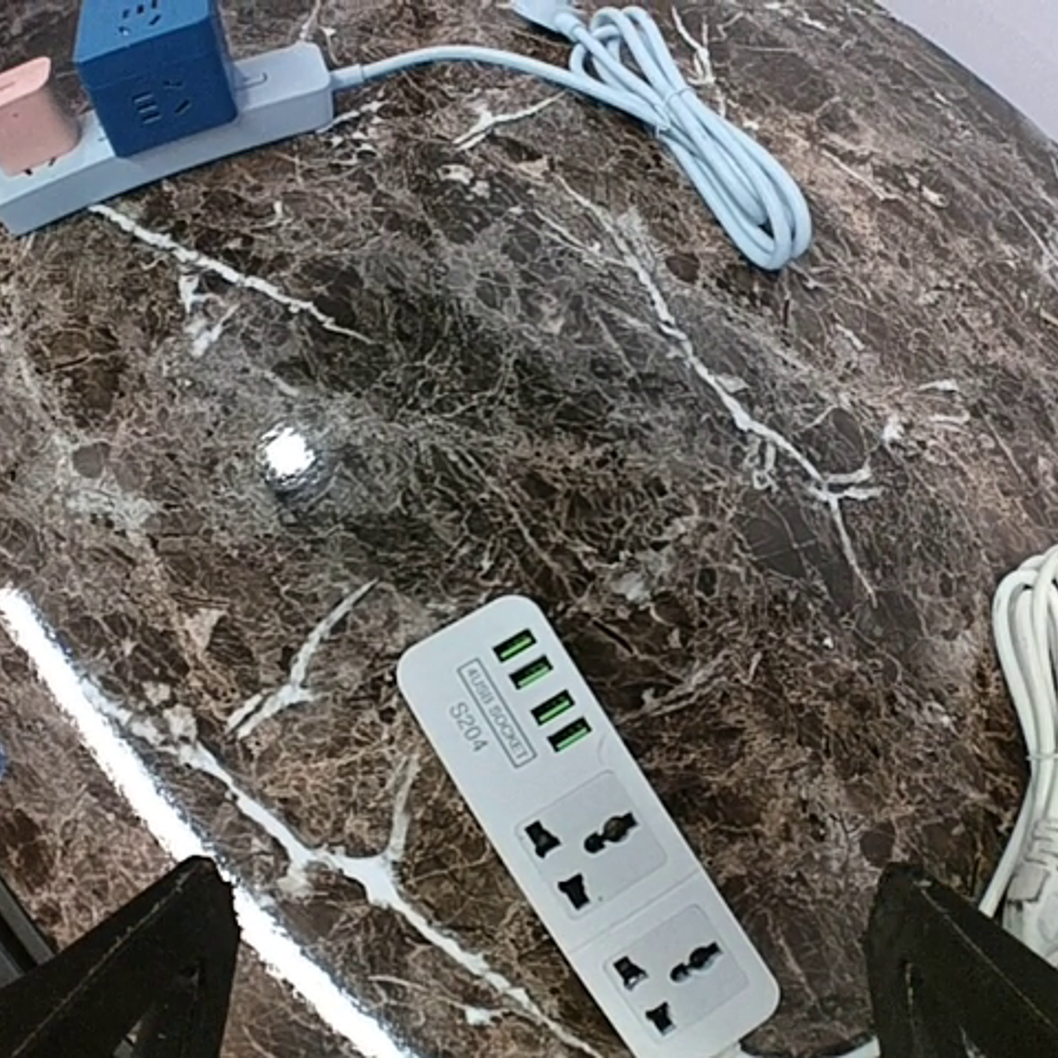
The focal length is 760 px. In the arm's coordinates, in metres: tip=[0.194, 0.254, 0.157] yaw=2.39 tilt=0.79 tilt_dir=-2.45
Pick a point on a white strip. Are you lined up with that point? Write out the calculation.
White strip: pixel (585, 827)
Going straight down, the gripper lands at: (503, 848)
Offset right in the picture ≈ 0.024 m
Offset up in the picture ≈ 0.007 m
Picture right, in the arm's axes = (cos(yaw), sin(yaw)) = (cos(2.39), sin(2.39)) = (-0.731, 0.683)
Picture up, in the arm's axes = (-sin(yaw), cos(yaw)) = (-0.683, -0.731)
Move = offset right · picture right + offset up · picture up = 0.024 · (-0.731, 0.683) + 0.007 · (-0.683, -0.731) = (-0.022, 0.011) m
Target = tip + move = (0.194, 0.254) + (-0.022, 0.011) = (0.172, 0.265) m
Length of the move = √((-0.022)² + 0.011²) = 0.025 m
Lined up (within 0.02 m)? 0.025 ≥ 0.02, so no
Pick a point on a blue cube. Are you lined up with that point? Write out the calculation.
Blue cube: pixel (155, 78)
Going straight down, the gripper lands at: (503, 848)
Offset right in the picture ≈ -0.154 m
Offset up in the picture ≈ 0.273 m
Picture right, in the arm's axes = (cos(yaw), sin(yaw)) = (cos(2.39), sin(2.39)) = (-0.731, 0.683)
Picture up, in the arm's axes = (-sin(yaw), cos(yaw)) = (-0.683, -0.731)
Move = offset right · picture right + offset up · picture up = -0.154 · (-0.731, 0.683) + 0.273 · (-0.683, -0.731) = (-0.074, -0.305) m
Target = tip + move = (0.194, 0.254) + (-0.074, -0.305) = (0.120, -0.051) m
Length of the move = √((-0.074)² + (-0.305)²) = 0.314 m
Lined up (within 0.02 m)? 0.314 ≥ 0.02, so no
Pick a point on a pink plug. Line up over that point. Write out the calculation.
Pink plug: pixel (20, 113)
Going straight down, the gripper lands at: (503, 848)
Offset right in the picture ≈ -0.223 m
Offset up in the picture ≈ 0.268 m
Picture right, in the arm's axes = (cos(yaw), sin(yaw)) = (cos(2.39), sin(2.39)) = (-0.731, 0.683)
Picture up, in the arm's axes = (-sin(yaw), cos(yaw)) = (-0.683, -0.731)
Move = offset right · picture right + offset up · picture up = -0.223 · (-0.731, 0.683) + 0.268 · (-0.683, -0.731) = (-0.020, -0.348) m
Target = tip + move = (0.194, 0.254) + (-0.020, -0.348) = (0.174, -0.094) m
Length of the move = √((-0.020)² + (-0.348)²) = 0.349 m
Lined up before moving (within 0.02 m)? 0.349 ≥ 0.02, so no
